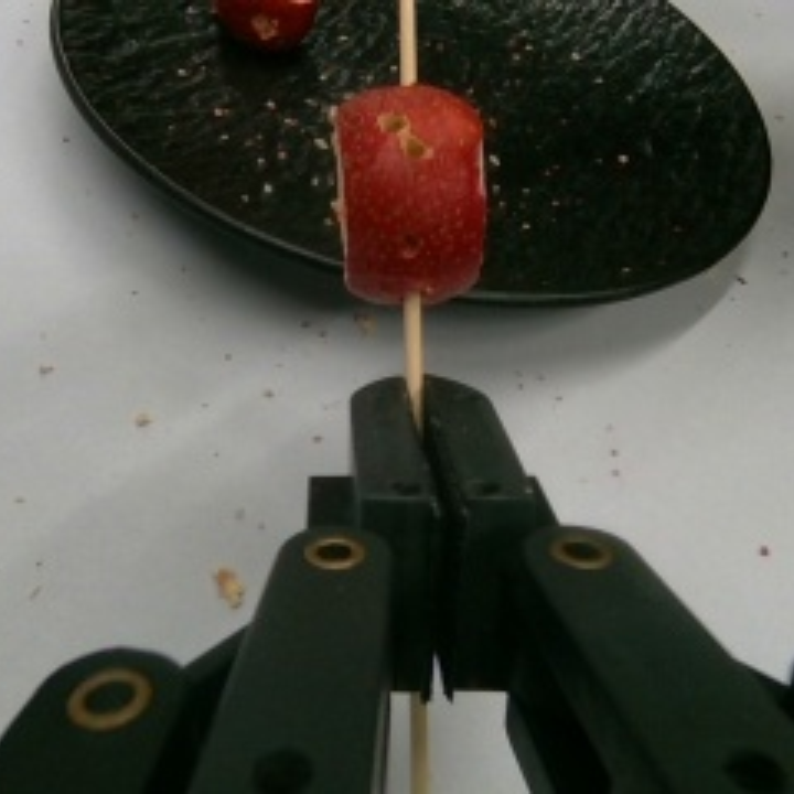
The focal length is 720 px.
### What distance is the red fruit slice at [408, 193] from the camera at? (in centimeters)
9.1 centimeters.

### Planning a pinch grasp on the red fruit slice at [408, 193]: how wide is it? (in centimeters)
1.9 centimeters.

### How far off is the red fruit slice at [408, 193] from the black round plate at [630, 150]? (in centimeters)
15.3 centimeters.

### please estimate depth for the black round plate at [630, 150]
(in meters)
0.213 meters.

